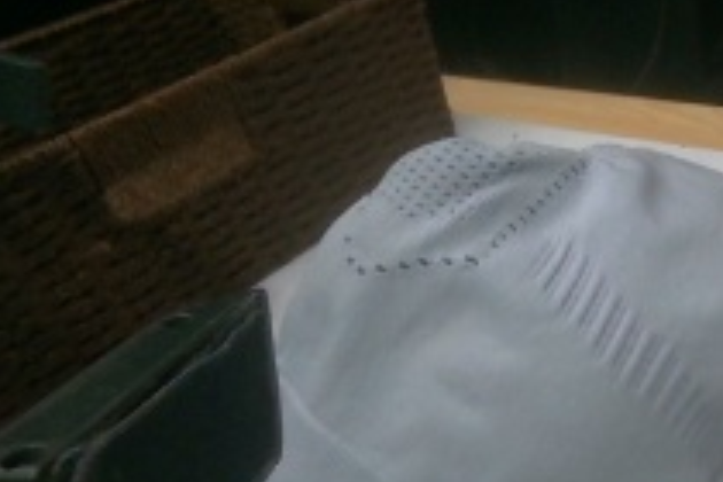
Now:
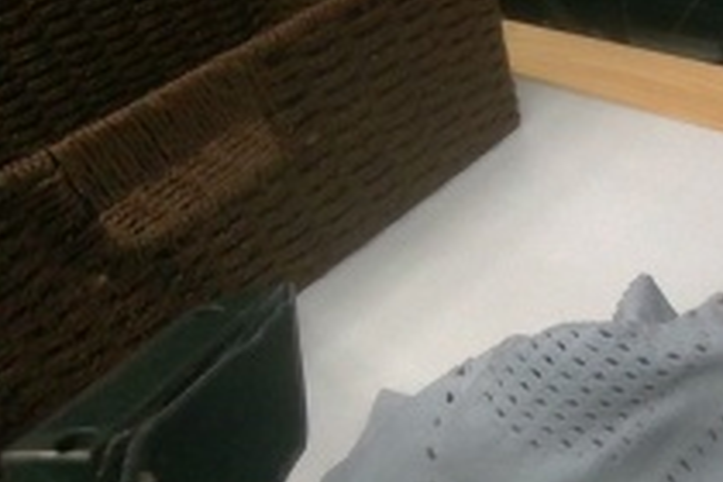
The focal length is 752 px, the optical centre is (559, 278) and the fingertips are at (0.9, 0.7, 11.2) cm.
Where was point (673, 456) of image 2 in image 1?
[504, 220]
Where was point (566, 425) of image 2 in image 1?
[432, 201]
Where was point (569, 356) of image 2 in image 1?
[432, 156]
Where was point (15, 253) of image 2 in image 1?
[38, 216]
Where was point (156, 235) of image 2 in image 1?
[150, 213]
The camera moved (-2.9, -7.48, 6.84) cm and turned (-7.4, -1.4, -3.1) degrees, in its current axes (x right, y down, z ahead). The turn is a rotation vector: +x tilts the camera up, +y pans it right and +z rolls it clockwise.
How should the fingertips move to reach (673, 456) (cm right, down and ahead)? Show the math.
In image 1: (504, 220)
Lens distortion: small
Corrected for the turn = (504, 220) rotated by (7.4, 1.4, 3.1) degrees = (528, 118)
Disparity in y = 118 - 456 = -338 px
Pixels from centre = 118 - 278 = -160 px
Depth = (focal length · move down - pixels from centre · move ahead) / disparity = (752 · (-7.48) - (-160) · 6.84) / (-338) = (-5624.96 - (-1094.4)) / (-338) = -4530.56 / (-338) = 13.4 cm
Right of the camera = (x - centre x) · depth / focal length = (673 - 559) · 13.4 / 752 = 2.0 cm
Down from the camera = (y - centre y) · depth / focal length = (456 - 278) · 13.4 / 752 = 3.2 cm
Offset = (right, down, depth) - fingertips = (2.0, 3.2, 13.4) - (0.9, 0.7, 11.2) = (1.1, 2.5, 2.2) cm
Between the fingers? no
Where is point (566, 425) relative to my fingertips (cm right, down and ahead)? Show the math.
In image 1: (432, 201)
Lens distortion: small
Corrected for the turn = (432, 201) rotated by (7.4, 1.4, 3.1) degrees = (455, 95)
Disparity in y = 95 - 425 = -330 px
Pixels from centre = 95 - 278 = -183 px
Depth = (focal length · move down - pixels from centre · move ahead) / disparity = (752 · (-7.48) - (-183) · 6.84) / (-330) = (-5624.96 - (-1251.72)) / (-330) = -4373.24 / (-330) = 13.3 cm
Right of the camera = (x - centre x) · depth / focal length = (566 - 559) · 13.3 / 752 = 0.1 cm
Down from the camera = (y - centre y) · depth / focal length = (425 - 278) · 13.3 / 752 = 2.6 cm
Offset = (right, down, depth) - fingertips = (0.1, 2.6, 13.3) - (0.9, 0.7, 11.2) = (-0.8, 1.9, 2.1) cm
Between the fingers? no
